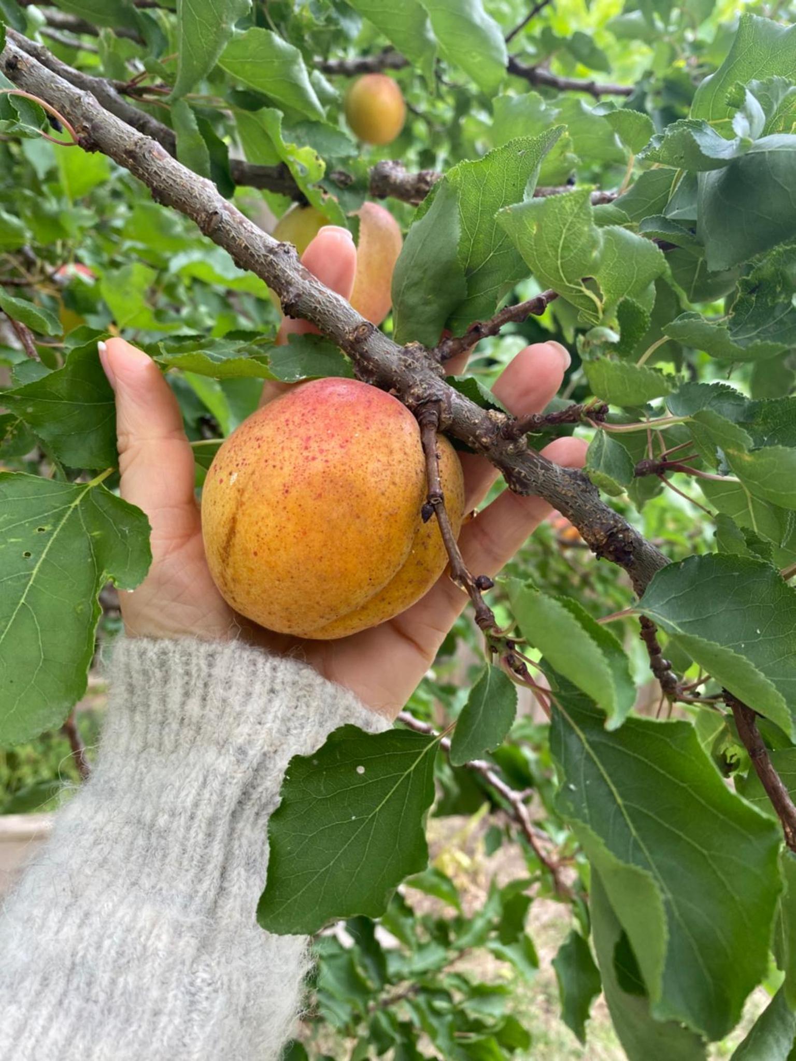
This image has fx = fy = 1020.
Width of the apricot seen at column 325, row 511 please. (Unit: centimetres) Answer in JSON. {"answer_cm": 6.5}
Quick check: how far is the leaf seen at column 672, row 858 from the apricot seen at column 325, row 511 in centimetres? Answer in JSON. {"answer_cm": 11.4}
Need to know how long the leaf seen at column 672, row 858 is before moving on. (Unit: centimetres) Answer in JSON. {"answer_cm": 7.2}
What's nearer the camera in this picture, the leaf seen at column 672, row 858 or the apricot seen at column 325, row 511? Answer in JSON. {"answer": "leaf"}
